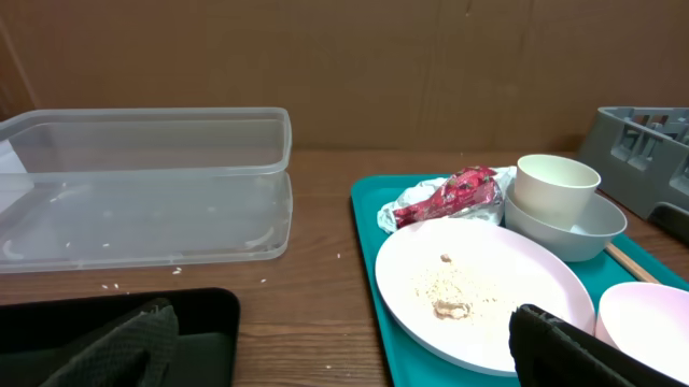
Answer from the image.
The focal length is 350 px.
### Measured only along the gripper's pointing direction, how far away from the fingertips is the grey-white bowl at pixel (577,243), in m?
roughly 0.223 meters

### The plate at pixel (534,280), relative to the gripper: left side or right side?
right

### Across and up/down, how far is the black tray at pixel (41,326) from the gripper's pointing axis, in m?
left 0.222 meters and down 0.126 meters

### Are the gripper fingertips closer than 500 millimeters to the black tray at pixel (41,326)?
yes

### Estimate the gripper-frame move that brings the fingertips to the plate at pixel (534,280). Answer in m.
right 0.183 meters, down 0.150 meters and forward 0.195 meters

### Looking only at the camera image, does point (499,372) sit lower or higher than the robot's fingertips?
lower

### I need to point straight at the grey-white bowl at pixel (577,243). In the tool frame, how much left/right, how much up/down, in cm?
right 23.5 centimeters and down 12.6 centimeters

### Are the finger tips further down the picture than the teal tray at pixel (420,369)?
no

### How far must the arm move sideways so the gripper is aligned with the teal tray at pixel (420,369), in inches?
right 2.2 inches

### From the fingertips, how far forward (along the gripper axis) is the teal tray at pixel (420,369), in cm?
roughly 10.7 centimeters

